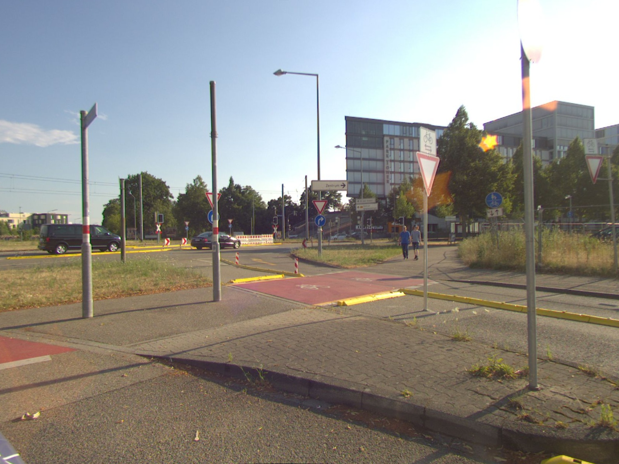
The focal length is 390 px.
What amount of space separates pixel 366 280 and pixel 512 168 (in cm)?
3543

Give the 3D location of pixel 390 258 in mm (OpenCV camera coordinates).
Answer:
(4445, 1450, 21655)

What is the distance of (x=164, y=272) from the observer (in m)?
10.9

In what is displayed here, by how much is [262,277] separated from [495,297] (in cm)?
637

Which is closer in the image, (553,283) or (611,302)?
(611,302)

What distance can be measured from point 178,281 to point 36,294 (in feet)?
10.6

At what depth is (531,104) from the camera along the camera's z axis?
3203 millimetres

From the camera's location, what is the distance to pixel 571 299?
8289 mm

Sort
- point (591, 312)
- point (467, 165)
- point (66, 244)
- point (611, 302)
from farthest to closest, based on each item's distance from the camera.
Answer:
point (467, 165), point (66, 244), point (611, 302), point (591, 312)

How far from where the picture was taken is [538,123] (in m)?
3.17

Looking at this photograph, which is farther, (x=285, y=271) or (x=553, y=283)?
(x=285, y=271)

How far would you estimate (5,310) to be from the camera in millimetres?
7248

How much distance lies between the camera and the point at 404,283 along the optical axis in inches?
432

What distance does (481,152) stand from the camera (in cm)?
4076

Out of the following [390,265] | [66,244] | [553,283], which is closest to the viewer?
[553,283]

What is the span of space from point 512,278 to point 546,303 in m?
3.57

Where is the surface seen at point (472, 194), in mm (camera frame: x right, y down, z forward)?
(16622, -3751, 40597)

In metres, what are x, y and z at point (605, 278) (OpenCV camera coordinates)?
(7.73, 1.20, 10.62)

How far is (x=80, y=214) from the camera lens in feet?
21.5

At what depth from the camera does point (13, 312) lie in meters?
6.91

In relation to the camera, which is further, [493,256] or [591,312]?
[493,256]

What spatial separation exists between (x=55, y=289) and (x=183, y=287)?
10.1ft

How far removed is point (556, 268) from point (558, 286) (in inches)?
117
